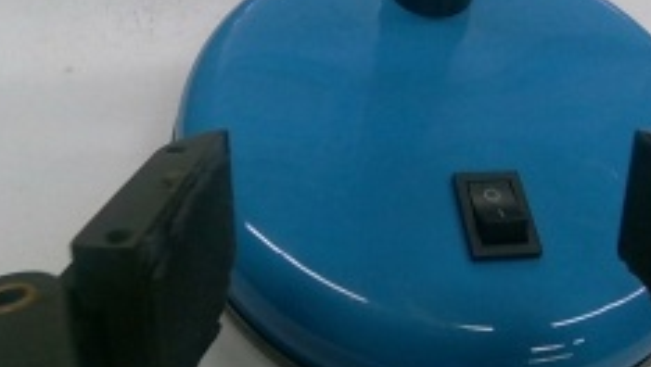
Operator: Before I do anything, I need to know how wide the small black switch located at (x=491, y=198) is. (in centimeters) Number only.
Robot: 1.5
